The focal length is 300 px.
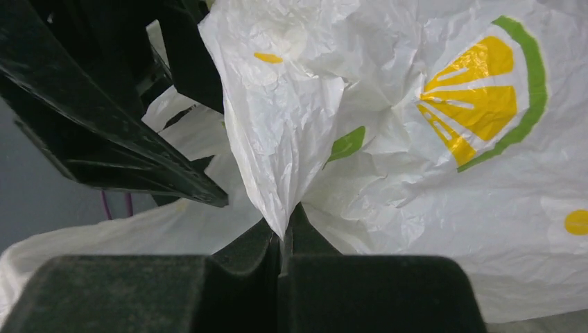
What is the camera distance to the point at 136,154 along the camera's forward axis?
0.496ft

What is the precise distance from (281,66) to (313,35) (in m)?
0.023

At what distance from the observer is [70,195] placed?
0.477 m

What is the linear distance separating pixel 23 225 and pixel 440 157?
65.7 centimetres

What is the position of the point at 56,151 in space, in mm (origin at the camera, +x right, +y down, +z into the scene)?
(-114, -6, 140)

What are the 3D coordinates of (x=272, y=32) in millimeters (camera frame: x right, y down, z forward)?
(-13, -63, 144)

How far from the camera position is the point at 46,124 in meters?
0.130

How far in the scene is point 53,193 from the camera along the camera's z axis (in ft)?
1.612

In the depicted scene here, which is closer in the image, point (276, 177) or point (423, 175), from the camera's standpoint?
point (276, 177)

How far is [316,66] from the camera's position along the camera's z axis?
0.452 feet

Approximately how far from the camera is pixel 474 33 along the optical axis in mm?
186

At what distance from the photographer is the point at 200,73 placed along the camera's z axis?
185 millimetres

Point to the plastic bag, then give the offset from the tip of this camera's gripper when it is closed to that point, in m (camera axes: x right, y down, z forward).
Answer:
[277, 139], offset (-0.003, -0.029, -0.025)

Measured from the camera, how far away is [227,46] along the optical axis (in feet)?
0.462

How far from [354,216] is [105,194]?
0.418 meters

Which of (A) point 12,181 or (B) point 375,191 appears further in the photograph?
(A) point 12,181

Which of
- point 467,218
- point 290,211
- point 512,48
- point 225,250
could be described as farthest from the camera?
point 467,218

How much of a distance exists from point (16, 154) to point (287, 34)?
63.7cm
